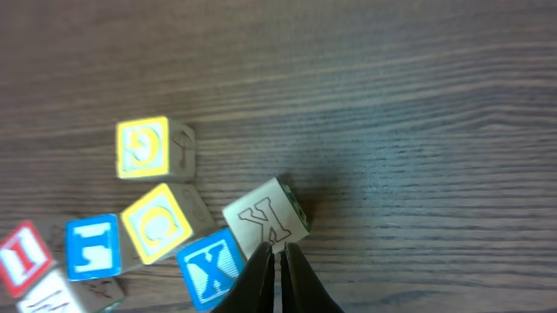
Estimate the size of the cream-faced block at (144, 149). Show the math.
Physical span ≈ 3.9 cm
Opposite edges: (117, 149), (194, 149)
Apparent span = 194 − 117 = 77 px
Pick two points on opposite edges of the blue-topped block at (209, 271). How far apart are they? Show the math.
Physical span ≈ 2.9 cm
Opposite edges: (186, 283), (241, 257)
Apparent span = √((241 − 186)² + (283 − 257)²) = 61 px
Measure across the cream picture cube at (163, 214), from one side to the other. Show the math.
Physical span ≈ 3.1 cm
Opposite edges: (150, 191), (181, 246)
Apparent span = √((181 − 150)² + (246 − 191)²) = 63 px
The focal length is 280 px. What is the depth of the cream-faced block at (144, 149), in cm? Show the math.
Distance = focal length × physical span ÷ apparent span = 280 × 3.9 ÷ 77 = 14.2 cm
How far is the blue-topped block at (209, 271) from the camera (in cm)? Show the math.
Distance = focal length × physical span ÷ apparent span = 280 × 2.9 ÷ 61 = 13.3 cm
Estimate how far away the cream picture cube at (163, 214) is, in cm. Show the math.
Distance = focal length × physical span ÷ apparent span = 280 × 3.1 ÷ 63 = 13.8 cm
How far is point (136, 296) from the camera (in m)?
0.164
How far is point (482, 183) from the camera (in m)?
0.138
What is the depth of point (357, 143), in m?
0.152
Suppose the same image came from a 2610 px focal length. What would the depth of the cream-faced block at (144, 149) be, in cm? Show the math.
Distance = focal length × physical span ÷ apparent span = 2610 × 3.9 ÷ 77 = 132.2 cm
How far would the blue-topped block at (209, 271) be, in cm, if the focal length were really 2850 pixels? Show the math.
Distance = focal length × physical span ÷ apparent span = 2850 × 2.9 ÷ 61 = 135.5 cm
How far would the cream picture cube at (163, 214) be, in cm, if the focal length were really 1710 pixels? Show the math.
Distance = focal length × physical span ÷ apparent span = 1710 × 3.1 ÷ 63 = 84.1 cm
